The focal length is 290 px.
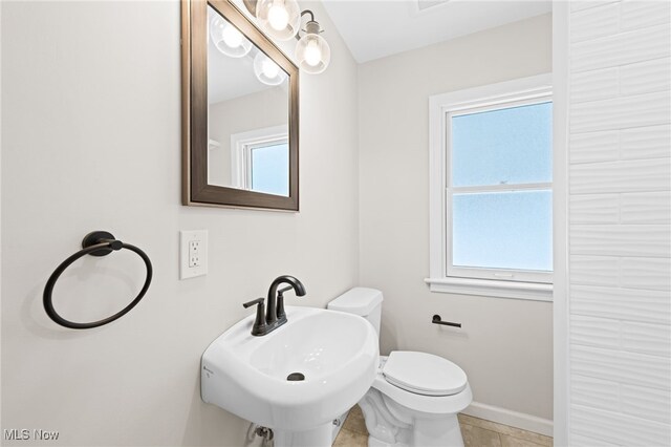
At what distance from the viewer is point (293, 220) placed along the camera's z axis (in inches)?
49.1

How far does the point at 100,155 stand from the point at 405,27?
1.77m

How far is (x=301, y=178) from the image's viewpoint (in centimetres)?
132

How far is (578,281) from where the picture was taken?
82cm

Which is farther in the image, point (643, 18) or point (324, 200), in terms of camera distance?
point (324, 200)

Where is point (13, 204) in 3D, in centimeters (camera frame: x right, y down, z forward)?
(-52, -3, 46)

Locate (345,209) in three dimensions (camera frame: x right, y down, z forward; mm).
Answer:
(63, -90, 1826)

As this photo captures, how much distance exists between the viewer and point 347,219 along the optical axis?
6.10ft

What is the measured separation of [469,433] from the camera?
1603mm

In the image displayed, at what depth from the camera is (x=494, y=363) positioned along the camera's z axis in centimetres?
169

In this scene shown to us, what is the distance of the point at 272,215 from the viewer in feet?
3.64

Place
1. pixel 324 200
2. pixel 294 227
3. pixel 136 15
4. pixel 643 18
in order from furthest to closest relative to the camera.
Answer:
1. pixel 324 200
2. pixel 294 227
3. pixel 643 18
4. pixel 136 15

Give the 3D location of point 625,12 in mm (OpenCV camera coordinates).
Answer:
(781, -569, 773)

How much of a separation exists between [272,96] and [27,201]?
2.70 ft

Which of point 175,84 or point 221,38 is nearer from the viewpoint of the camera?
point 175,84

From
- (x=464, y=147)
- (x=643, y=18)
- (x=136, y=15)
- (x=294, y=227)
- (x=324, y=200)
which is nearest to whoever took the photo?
(x=136, y=15)

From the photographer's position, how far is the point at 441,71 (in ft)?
5.99

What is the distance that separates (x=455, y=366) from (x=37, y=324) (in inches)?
61.6

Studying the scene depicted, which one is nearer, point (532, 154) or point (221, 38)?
point (221, 38)

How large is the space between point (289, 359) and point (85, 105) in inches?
34.7

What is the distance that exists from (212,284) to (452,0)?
179cm

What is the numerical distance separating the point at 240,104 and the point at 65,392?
846mm

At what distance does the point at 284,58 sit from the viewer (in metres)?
1.16
